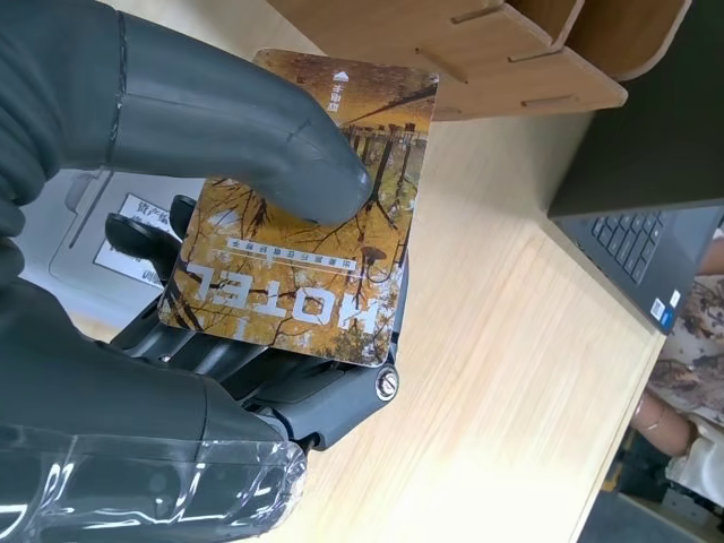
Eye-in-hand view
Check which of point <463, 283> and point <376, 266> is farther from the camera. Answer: point <463, 283>
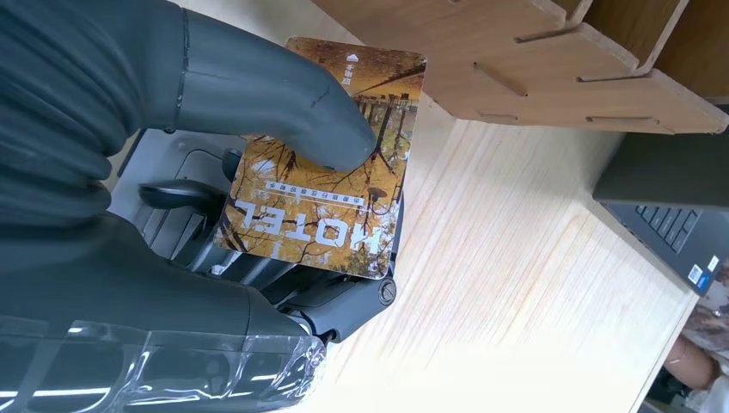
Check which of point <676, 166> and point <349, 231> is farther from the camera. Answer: point <676, 166>
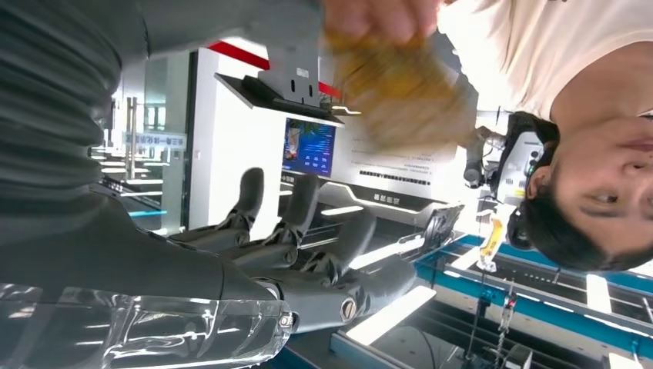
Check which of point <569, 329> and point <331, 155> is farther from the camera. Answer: point <331, 155>
